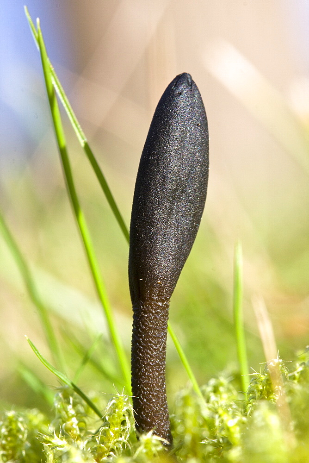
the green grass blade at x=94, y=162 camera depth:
0.094m
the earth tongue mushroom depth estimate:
0.081m
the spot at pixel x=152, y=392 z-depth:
0.085m
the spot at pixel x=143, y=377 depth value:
0.085m
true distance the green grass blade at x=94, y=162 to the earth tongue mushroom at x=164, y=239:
0.019m
